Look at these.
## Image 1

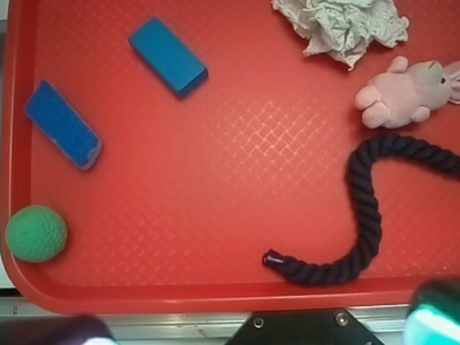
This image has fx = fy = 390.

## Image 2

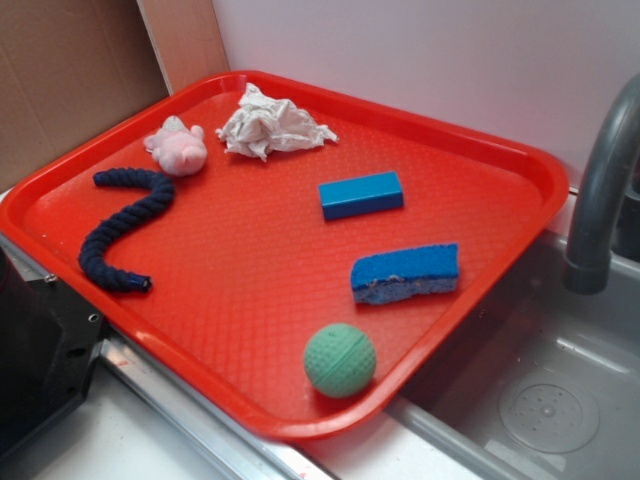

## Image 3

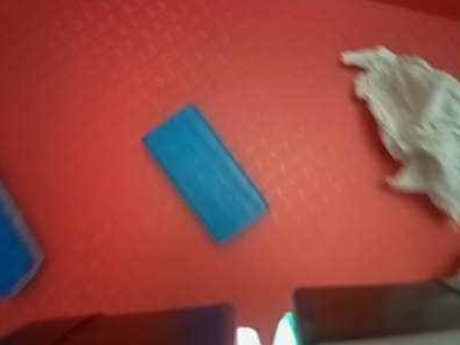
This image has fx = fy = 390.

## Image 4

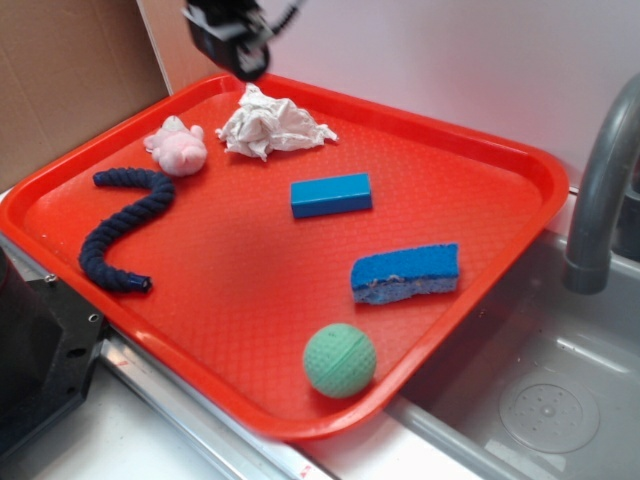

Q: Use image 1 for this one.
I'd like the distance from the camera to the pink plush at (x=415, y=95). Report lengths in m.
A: Its depth is about 0.270 m.
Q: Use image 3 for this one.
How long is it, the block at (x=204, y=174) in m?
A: 0.061 m end to end.
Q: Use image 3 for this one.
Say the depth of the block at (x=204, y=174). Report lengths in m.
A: About 0.176 m.
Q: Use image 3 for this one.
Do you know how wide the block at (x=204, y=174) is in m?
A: Somewhere near 0.029 m.
